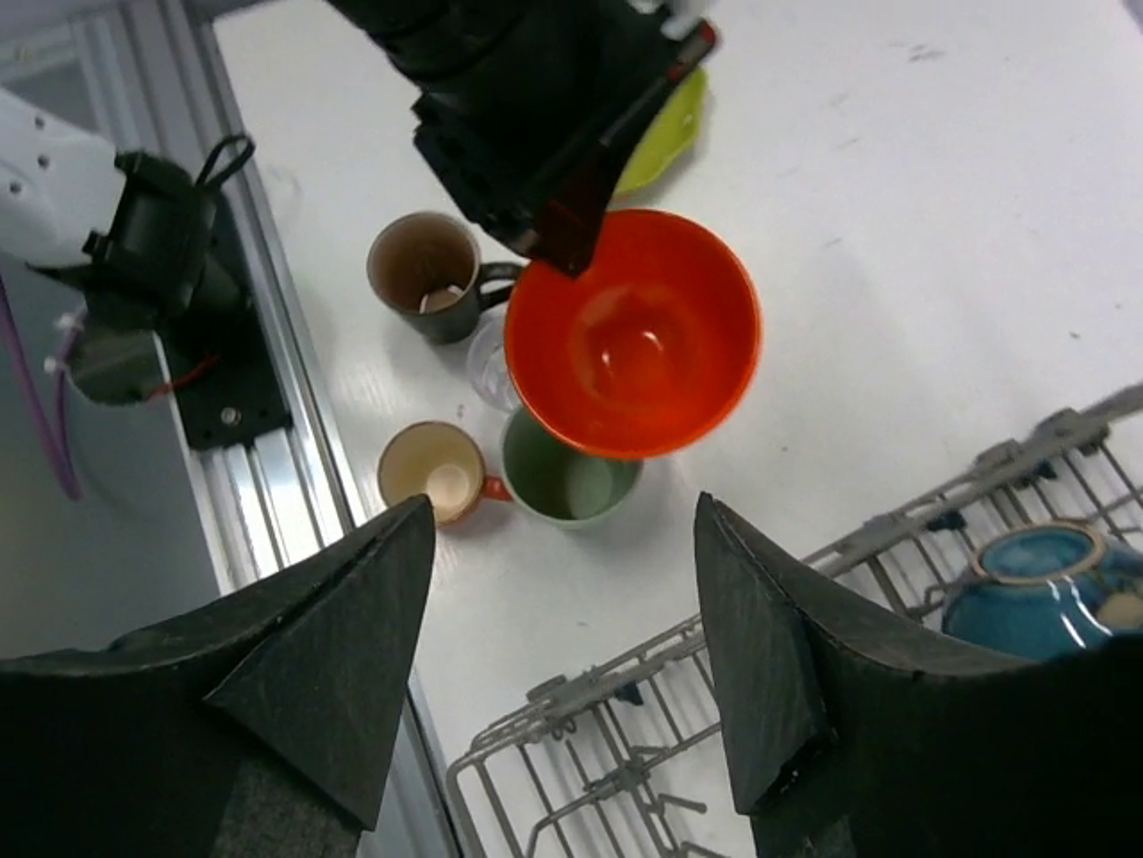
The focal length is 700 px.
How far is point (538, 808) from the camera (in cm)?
42.7
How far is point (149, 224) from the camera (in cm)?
37.2
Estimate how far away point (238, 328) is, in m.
0.496
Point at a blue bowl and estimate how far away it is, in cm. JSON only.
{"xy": [1045, 590], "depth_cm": 33.0}
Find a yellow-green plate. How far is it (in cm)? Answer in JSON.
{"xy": [672, 133], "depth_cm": 52.8}
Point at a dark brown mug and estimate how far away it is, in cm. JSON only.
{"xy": [425, 272], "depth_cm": 48.0}
